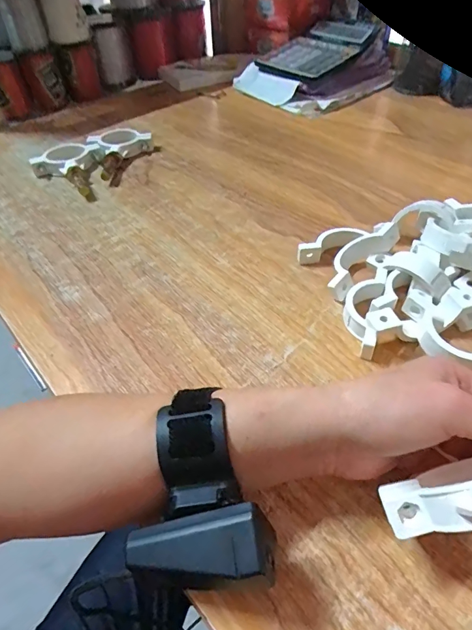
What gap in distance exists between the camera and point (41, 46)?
67.0cm

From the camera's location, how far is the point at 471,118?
2.049 ft

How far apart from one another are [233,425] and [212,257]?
0.226 meters

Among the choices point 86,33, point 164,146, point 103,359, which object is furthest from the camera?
point 86,33

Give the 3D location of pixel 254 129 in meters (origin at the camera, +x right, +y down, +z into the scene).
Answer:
(0.028, -0.279, 0.614)

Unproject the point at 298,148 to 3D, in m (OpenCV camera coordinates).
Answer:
(0.087, -0.233, 0.574)

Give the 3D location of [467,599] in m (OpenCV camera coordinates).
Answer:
(0.116, 0.143, 0.205)

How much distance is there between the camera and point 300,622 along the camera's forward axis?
0.202m

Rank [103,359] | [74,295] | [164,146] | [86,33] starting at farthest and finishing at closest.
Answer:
[86,33] → [164,146] → [74,295] → [103,359]

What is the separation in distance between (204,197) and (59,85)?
439 millimetres

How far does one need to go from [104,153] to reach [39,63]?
0.918 ft

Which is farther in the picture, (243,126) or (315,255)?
(243,126)

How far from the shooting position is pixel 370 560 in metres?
0.218

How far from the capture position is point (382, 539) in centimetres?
22.5

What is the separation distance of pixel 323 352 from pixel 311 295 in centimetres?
6.5

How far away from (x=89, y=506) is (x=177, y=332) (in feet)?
0.512

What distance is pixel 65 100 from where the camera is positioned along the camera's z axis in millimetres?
729

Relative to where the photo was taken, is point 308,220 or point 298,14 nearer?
point 308,220

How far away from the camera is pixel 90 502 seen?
204 mm

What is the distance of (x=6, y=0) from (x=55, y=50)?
0.096 metres

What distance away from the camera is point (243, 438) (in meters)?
0.203

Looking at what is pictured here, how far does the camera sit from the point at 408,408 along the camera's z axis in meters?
0.190

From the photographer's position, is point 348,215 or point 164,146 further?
point 164,146
